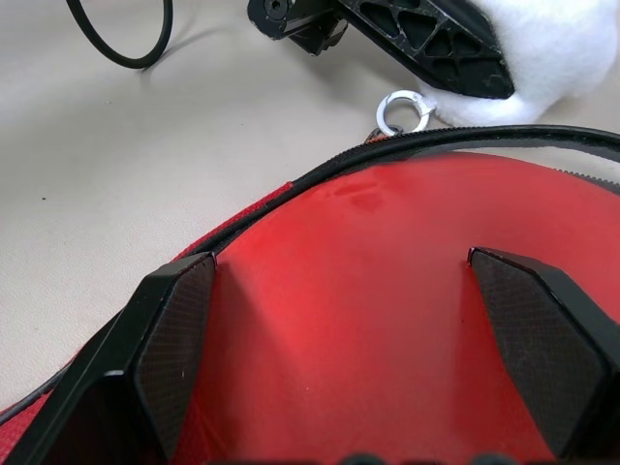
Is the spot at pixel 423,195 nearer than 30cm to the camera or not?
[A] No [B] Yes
[B]
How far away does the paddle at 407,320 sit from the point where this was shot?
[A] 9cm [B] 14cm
[A]
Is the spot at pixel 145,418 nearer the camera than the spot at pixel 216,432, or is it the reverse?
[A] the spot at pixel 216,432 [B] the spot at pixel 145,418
[B]
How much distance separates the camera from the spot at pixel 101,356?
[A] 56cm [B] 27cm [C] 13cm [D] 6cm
[D]
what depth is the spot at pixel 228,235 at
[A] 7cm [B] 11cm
[B]
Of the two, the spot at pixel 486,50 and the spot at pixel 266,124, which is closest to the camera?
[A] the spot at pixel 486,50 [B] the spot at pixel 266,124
[A]
